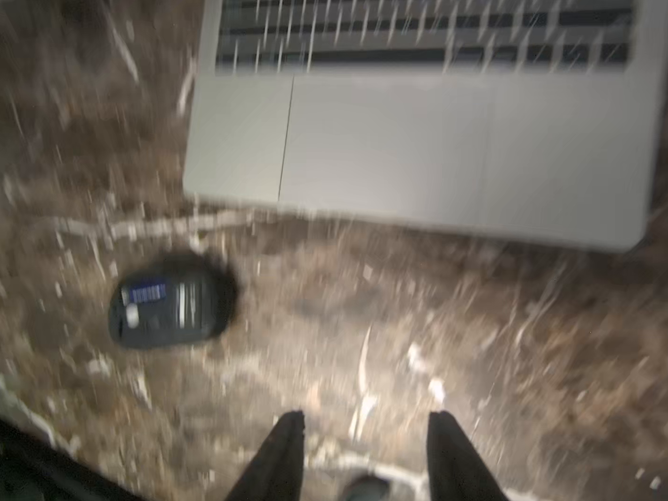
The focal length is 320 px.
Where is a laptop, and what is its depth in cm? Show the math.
Location: (437, 90)
Edges: (199, 49), (662, 103)
Apparent size = √((662 - 199)² + (103 - 49)²) = 466 px
True size ≈ 32.1 cm
Depth = focal length × true size / apparent size = 320 × 32.1 / 466 = 22.0 cm
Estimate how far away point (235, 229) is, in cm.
25.0
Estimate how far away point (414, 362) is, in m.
0.21
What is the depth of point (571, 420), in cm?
18.8
